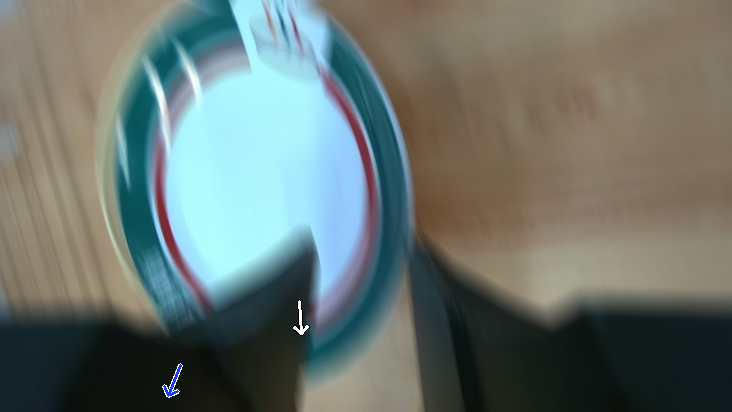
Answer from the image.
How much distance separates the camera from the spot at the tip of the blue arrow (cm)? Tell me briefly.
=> 4.6 cm or so.
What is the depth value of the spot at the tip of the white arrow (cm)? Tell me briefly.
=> Roughly 11.5 cm.
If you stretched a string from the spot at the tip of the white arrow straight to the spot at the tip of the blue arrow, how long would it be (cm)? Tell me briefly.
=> 7.1 cm
